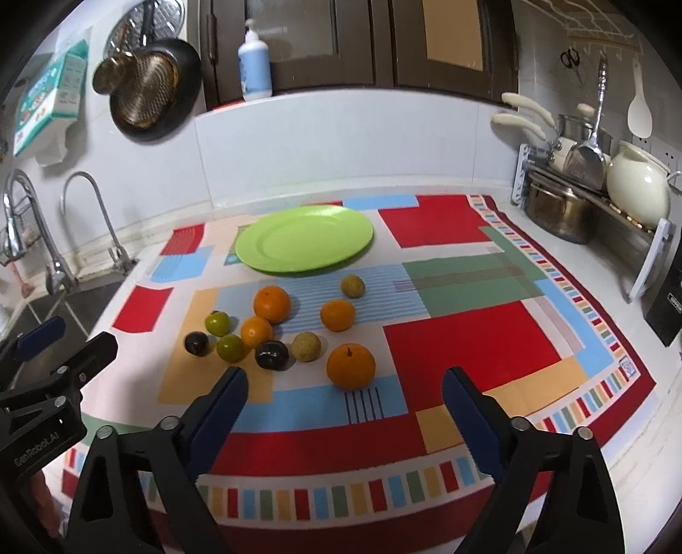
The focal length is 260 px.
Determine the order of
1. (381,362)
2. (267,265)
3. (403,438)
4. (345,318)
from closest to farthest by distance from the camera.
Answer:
(403,438)
(381,362)
(345,318)
(267,265)

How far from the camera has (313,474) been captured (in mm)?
158

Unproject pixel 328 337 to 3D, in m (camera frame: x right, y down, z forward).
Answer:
(-0.017, 0.045, 0.263)

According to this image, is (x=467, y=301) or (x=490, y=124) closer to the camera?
(x=467, y=301)

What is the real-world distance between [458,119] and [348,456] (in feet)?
2.00

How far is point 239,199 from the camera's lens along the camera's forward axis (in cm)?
49.4

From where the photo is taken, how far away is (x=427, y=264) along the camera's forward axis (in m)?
0.36

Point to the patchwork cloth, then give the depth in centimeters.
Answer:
(469,341), 24.6 centimeters

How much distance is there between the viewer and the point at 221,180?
461 mm

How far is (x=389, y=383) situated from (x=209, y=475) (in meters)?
0.17

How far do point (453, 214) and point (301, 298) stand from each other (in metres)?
0.36

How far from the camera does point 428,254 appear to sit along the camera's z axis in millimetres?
373

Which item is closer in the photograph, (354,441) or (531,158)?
(354,441)

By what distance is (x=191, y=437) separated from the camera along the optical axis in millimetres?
61

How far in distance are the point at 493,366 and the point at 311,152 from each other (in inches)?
18.51

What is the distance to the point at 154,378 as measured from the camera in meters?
0.22

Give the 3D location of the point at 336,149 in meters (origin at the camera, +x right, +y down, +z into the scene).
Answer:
(-0.018, -0.282, 0.462)

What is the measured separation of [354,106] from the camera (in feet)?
1.34

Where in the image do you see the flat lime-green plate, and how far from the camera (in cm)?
[305,238], 42.3 cm
